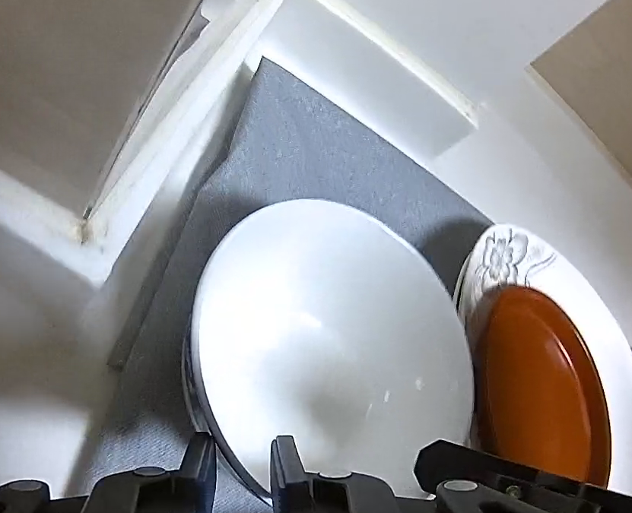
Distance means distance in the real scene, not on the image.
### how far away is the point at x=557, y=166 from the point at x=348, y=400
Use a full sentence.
Going straight from the point at x=348, y=400 to the point at x=557, y=166 covers 38.7 cm.

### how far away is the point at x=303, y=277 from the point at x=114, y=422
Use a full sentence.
Going straight from the point at x=114, y=422 to the point at x=303, y=277 covers 8.6 cm.

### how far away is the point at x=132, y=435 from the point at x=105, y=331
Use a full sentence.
Going straight from the point at x=105, y=331 to the point at x=132, y=435 covers 4.1 cm.

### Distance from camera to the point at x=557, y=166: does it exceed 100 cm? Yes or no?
No

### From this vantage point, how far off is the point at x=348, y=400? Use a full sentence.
In this image, the depth of the point at x=348, y=400 is roughly 21.4 cm.

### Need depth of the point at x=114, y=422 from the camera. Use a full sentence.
The point at x=114, y=422 sits 18.9 cm from the camera.

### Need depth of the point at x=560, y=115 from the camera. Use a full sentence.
The depth of the point at x=560, y=115 is 46.8 cm.

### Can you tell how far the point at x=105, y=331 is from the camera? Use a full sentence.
From the viewpoint of this photo, the point at x=105, y=331 is 20.5 cm away.

